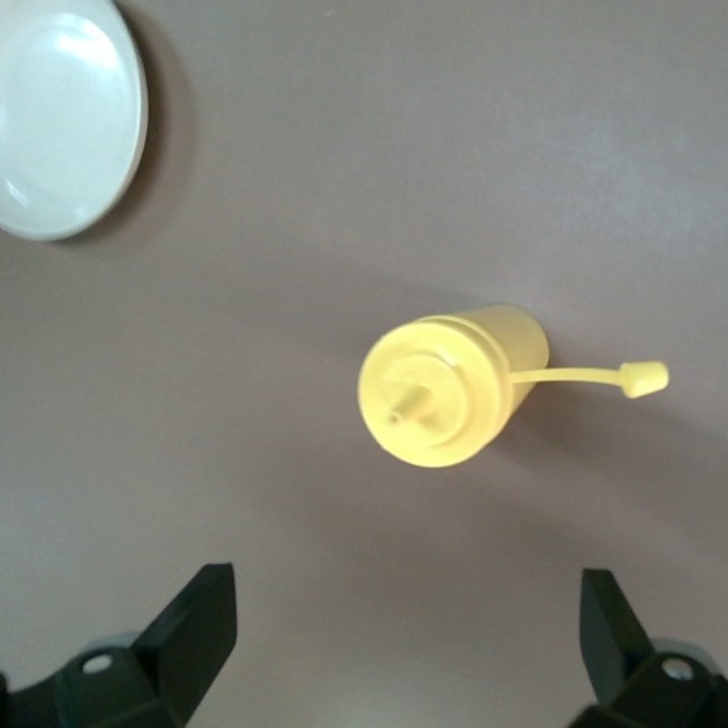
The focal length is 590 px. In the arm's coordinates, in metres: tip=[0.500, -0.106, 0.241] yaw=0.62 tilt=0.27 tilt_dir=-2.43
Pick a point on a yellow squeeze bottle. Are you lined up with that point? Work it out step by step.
Yellow squeeze bottle: pixel (443, 379)
Spot straight below the gripper: (529, 404)
Offset right in the picture: about -0.011 m
Offset up in the picture: about 0.045 m
Picture right, in the arm's axes = (cos(yaw), sin(yaw)) = (cos(0.62), sin(0.62)) = (0.814, 0.581)
Picture up, in the arm's axes = (-sin(yaw), cos(yaw)) = (-0.581, 0.814)
Move = offset right * picture right + offset up * picture up = -0.011 * (0.814, 0.581) + 0.045 * (-0.581, 0.814) = (-0.035, 0.030) m
New position = tip + move = (0.500, -0.106) + (-0.035, 0.030) = (0.465, -0.076) m
Distance to move = sqrt((-0.035)^2 + 0.030^2) = 0.046 m
Lined up (within 0.02 m)? 0.046 >= 0.02, so no
